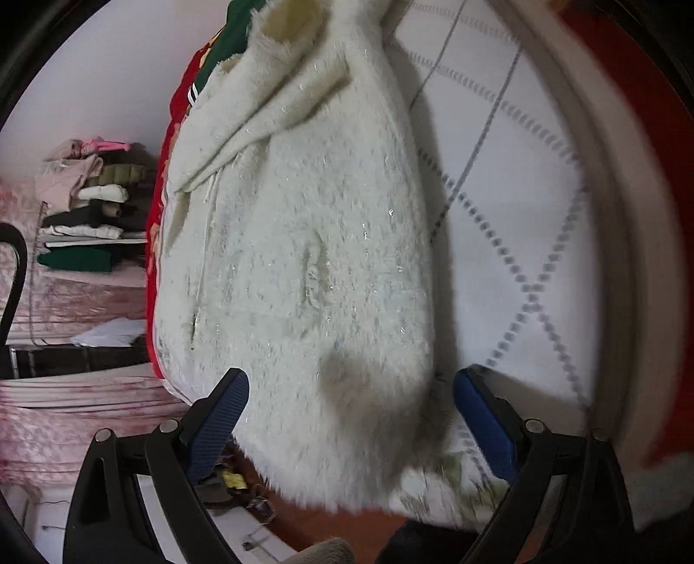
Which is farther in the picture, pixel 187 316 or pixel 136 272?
pixel 136 272

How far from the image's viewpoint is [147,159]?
1374 millimetres

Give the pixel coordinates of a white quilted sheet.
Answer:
(521, 195)

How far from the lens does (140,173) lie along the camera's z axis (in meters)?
1.151

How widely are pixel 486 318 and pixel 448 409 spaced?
4.5 centimetres

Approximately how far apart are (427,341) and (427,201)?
6.9 cm

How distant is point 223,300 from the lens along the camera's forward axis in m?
0.243

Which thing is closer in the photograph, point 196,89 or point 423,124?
point 423,124

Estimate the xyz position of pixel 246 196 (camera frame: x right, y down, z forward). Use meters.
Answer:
(-0.097, -0.091, 0.226)

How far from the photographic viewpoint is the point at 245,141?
0.707 ft

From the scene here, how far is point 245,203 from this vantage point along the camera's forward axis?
227 mm

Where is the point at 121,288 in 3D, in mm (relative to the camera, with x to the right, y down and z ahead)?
(-1386, -32, 1179)

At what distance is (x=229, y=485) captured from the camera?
137.7cm

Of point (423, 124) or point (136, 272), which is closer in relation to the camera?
point (423, 124)

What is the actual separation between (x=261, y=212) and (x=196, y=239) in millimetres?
169

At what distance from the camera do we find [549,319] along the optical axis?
8.1 centimetres

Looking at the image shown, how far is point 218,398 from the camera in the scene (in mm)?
82

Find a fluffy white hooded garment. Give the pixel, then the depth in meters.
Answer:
(303, 260), 0.167 meters

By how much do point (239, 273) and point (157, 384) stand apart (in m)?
1.960
